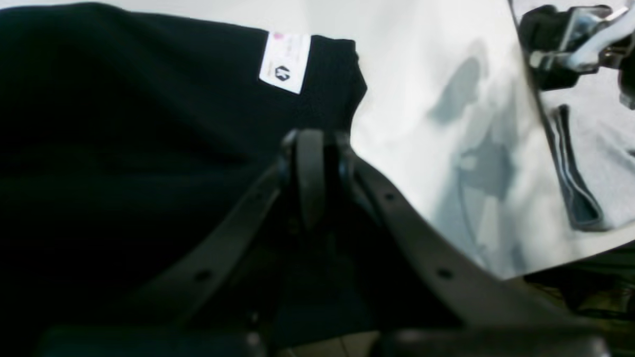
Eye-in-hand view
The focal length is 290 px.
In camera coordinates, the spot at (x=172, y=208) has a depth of 17.4 centimetres.
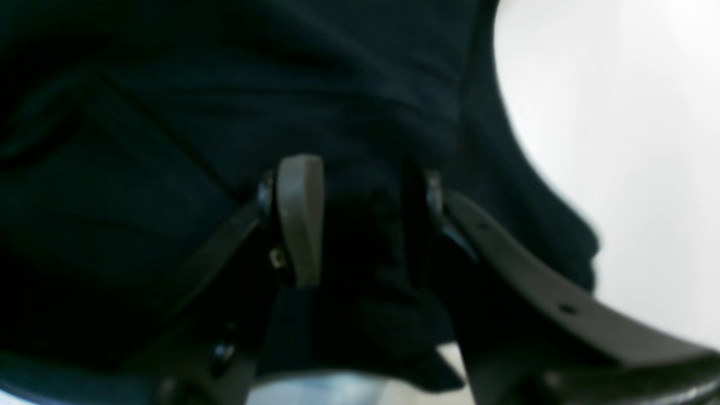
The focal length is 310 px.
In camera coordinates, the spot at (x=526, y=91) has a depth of 16.7 centimetres.
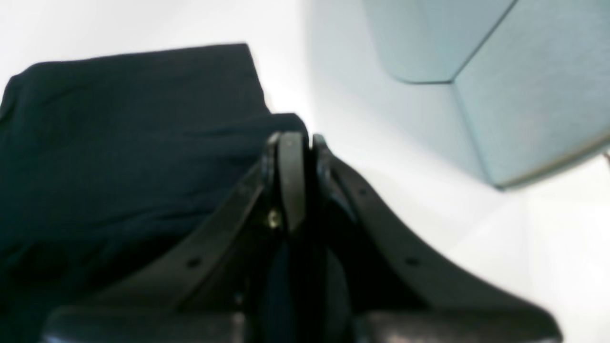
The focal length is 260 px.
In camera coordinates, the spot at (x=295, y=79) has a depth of 22.1 centimetres.
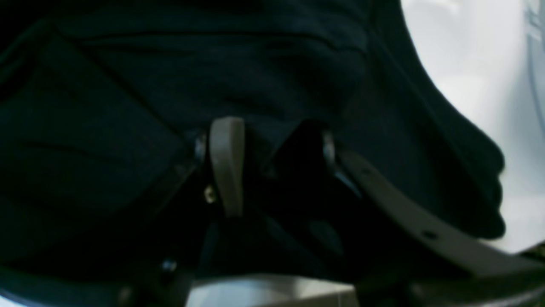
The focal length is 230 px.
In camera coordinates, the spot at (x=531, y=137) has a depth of 13.2 centimetres.
